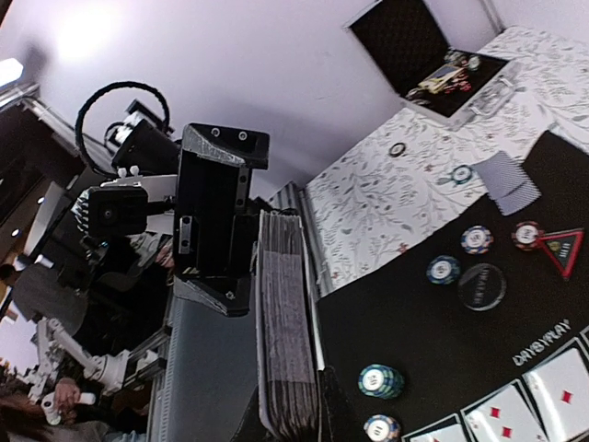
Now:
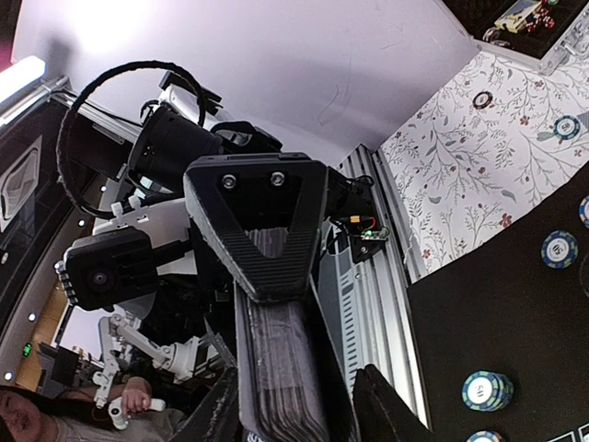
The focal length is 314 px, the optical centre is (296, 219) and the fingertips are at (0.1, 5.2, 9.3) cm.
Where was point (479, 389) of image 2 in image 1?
[373, 378]
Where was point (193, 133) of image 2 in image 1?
[165, 142]
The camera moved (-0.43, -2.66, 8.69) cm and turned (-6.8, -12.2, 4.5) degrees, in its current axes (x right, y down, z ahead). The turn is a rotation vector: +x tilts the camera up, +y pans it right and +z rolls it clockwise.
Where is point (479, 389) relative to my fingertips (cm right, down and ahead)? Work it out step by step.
Match in image 1: (373, 378)
Lens distortion: too large to triangulate
Estimated depth ≈ 24.1 cm
Right of the camera ≈ 18.1 cm
Down from the camera ≈ 16.7 cm
From the fingertips = (right, down, depth) - fingertips = (18.1, 16.7, 24.1) - (0.1, 5.2, 9.3) = (18.0, 11.5, 14.8) cm
Between the fingers? no
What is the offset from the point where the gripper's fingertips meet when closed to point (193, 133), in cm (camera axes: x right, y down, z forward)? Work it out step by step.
Match in image 1: (165, 142)
Lens distortion: too large to triangulate
Estimated depth ≈ 21.8 cm
Right of the camera ≈ -7.6 cm
Down from the camera ≈ -6.4 cm
From the fingertips = (right, down, depth) - fingertips = (-7.6, -6.4, 21.8) - (0.1, 5.2, 9.3) = (-7.7, -11.6, 12.5) cm
Between the fingers? no
